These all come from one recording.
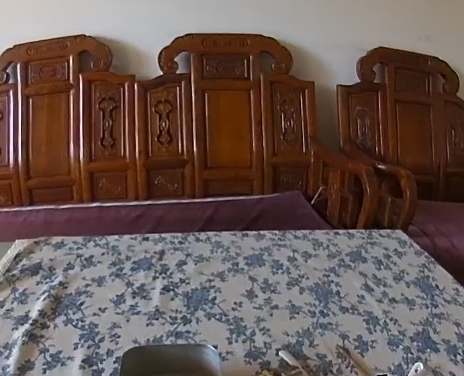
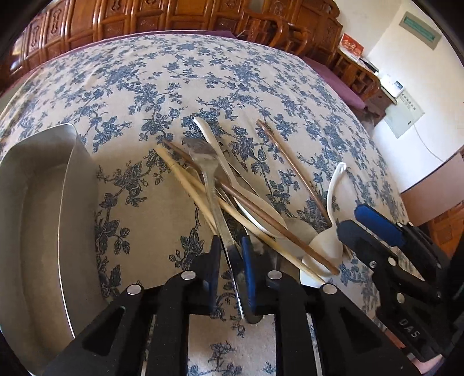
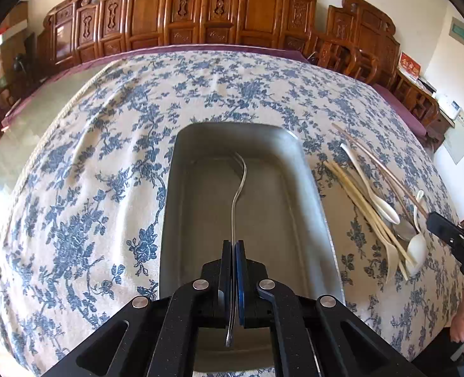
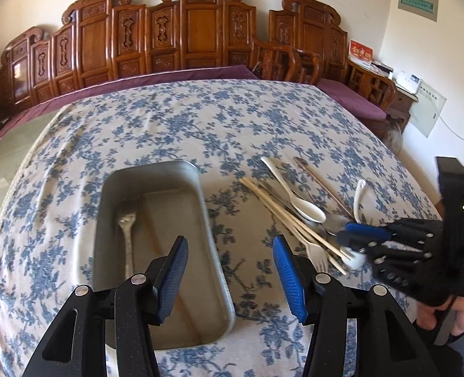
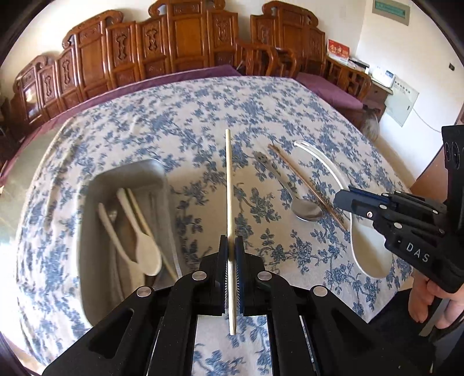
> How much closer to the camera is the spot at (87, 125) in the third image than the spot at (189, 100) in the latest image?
0.2 m
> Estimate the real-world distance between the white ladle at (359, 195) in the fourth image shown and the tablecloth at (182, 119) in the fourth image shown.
0.4 m
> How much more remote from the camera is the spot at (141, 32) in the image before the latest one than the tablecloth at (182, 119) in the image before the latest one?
0.4 m
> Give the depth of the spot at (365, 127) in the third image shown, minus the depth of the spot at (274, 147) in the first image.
-1.3 m
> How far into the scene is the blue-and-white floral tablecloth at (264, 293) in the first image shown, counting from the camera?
0.7 m
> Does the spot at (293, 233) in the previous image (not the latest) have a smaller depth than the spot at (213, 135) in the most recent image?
yes
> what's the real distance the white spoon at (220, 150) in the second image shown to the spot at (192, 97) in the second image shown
0.1 m
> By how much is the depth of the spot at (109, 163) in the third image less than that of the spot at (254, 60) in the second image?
0.1 m
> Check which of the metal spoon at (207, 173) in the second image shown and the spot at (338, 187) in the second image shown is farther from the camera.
the spot at (338, 187) in the second image shown
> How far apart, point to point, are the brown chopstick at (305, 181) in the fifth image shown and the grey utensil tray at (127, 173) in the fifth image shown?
0.3 m
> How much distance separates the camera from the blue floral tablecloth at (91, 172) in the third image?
0.2 m
